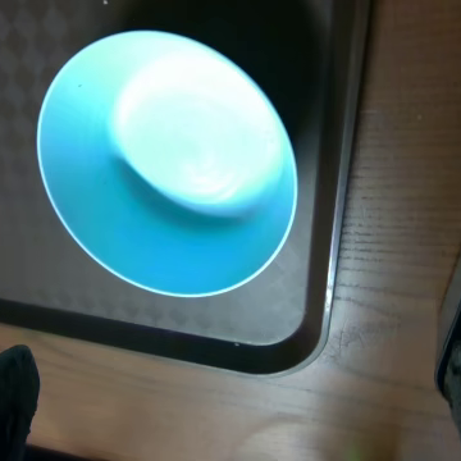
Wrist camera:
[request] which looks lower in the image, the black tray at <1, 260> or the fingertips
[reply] the fingertips
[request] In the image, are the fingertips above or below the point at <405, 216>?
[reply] below
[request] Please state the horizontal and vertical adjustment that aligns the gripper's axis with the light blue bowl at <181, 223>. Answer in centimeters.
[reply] left by 3.0 centimetres and down by 2.3 centimetres
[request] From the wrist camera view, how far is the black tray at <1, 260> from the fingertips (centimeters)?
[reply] about 26.4 centimetres
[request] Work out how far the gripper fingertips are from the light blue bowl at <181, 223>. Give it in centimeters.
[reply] about 14.6 centimetres
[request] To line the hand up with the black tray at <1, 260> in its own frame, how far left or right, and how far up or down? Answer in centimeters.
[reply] left by 16.8 centimetres and down by 7.4 centimetres
